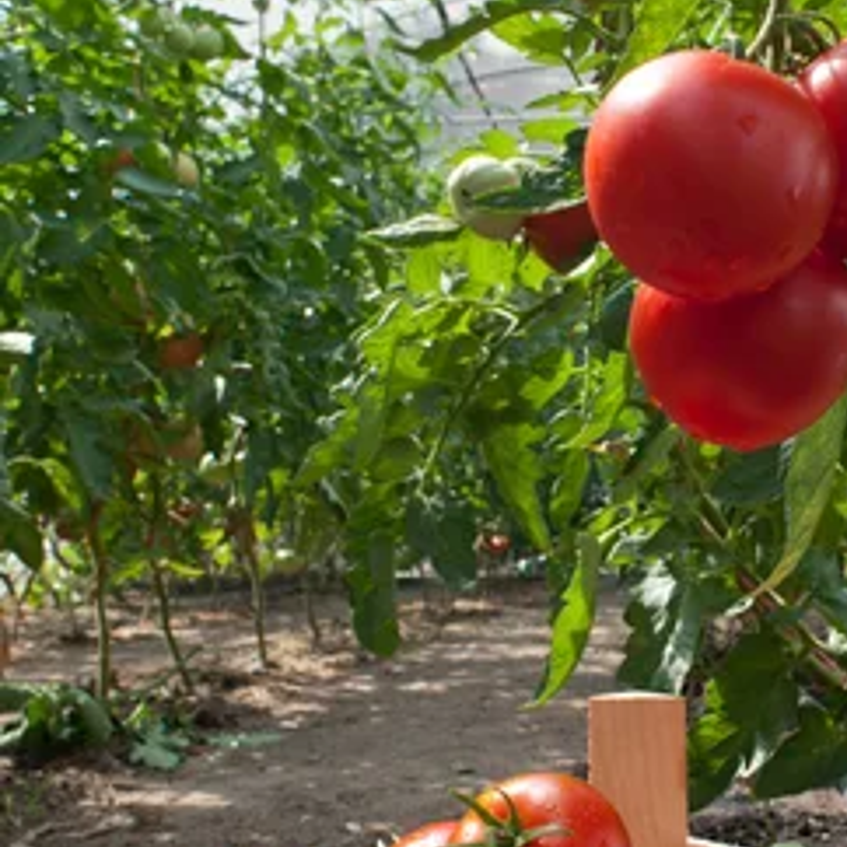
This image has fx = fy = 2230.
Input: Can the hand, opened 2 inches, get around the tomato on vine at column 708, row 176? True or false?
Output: False
